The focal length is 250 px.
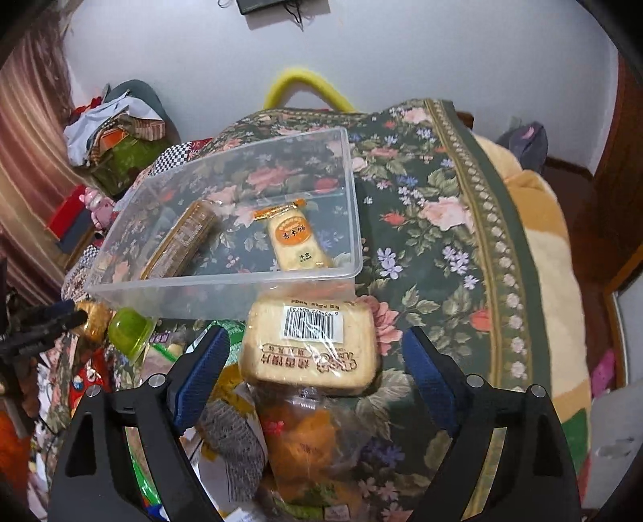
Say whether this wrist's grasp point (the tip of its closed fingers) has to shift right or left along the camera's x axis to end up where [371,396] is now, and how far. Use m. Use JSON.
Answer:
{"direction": "right", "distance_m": 0.036}

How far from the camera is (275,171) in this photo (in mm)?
248

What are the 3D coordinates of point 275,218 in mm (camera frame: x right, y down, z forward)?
(-35, -43, 218)

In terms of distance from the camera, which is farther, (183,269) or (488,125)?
(488,125)

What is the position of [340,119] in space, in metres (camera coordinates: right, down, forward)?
(0.065, -0.363, 0.535)

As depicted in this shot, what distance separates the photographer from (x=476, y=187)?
0.23 meters

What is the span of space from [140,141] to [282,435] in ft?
5.54

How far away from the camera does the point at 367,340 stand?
0.13 metres

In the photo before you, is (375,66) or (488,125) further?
(488,125)

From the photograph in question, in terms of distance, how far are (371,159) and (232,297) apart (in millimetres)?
259

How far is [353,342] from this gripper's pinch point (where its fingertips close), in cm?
2.1

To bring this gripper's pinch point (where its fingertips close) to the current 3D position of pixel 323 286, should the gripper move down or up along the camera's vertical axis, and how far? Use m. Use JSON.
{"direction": "up", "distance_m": 0.026}

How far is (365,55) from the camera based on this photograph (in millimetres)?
873

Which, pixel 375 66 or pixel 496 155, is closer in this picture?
pixel 496 155

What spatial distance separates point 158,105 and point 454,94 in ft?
5.70

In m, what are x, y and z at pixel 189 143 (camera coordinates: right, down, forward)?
(-0.478, -0.474, 0.782)

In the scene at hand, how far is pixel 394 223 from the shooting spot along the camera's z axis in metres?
0.23

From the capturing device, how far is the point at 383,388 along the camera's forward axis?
142mm

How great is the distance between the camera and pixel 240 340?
0.17 meters

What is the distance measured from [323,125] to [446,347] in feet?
1.75

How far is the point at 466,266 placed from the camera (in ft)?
0.59

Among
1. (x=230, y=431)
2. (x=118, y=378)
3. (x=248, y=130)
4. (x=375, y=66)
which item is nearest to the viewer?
(x=230, y=431)

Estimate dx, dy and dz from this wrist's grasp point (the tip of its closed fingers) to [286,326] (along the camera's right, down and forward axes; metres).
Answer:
(-0.017, -0.003, 0.008)

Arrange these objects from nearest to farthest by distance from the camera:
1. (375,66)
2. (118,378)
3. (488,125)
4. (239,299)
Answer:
(239,299)
(118,378)
(375,66)
(488,125)

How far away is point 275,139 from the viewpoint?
0.704 feet

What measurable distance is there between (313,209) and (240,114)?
1.37m

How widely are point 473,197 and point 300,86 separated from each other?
125.0 cm
